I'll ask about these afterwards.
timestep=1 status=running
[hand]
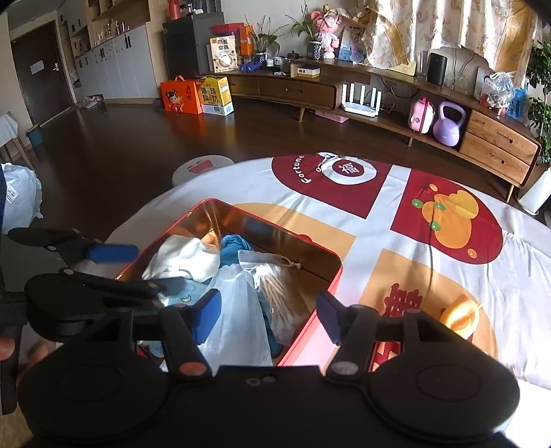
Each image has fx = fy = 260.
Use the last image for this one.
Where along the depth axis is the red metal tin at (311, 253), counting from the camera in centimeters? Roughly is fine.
around 26 cm

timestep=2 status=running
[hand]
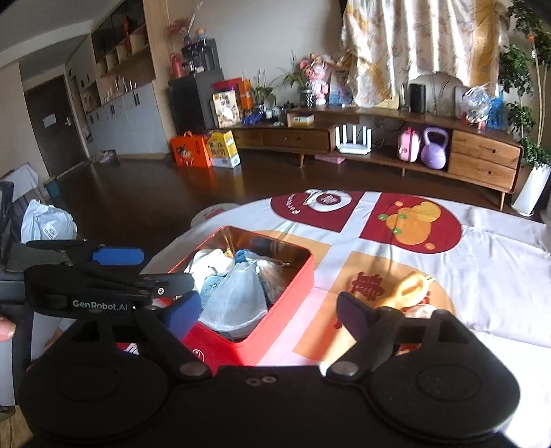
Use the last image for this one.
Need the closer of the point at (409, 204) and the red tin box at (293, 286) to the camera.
the red tin box at (293, 286)

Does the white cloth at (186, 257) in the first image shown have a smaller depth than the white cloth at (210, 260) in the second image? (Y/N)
Y

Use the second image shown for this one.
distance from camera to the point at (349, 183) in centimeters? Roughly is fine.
around 168 cm

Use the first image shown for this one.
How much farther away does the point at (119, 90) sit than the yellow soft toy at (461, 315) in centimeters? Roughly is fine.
around 232 cm

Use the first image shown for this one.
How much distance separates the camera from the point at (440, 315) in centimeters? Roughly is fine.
around 25 cm

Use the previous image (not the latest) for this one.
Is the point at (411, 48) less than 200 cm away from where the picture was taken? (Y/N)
Y

